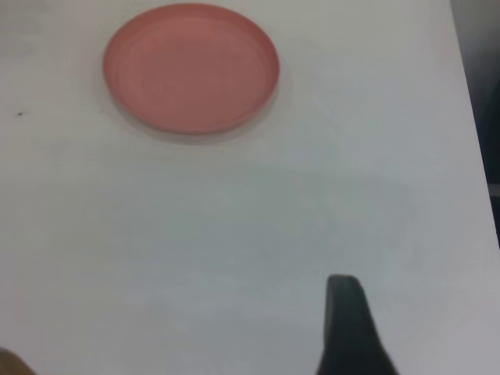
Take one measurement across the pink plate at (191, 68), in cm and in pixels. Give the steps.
Actual span ~ 20.6 cm
Edge pixels: (104, 69), (279, 69)
Apparent span = 279 - 104 = 175 px
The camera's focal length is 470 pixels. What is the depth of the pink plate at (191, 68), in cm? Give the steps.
Distance from the camera = focal length * actual span / apparent span = 470 * 20.6 / 175 = 55.3 cm
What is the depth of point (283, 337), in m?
0.426
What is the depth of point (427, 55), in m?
0.623
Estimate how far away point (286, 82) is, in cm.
58.3
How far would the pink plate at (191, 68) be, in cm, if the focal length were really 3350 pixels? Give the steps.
Distance from the camera = focal length * actual span / apparent span = 3350 * 20.6 / 175 = 394.3 cm
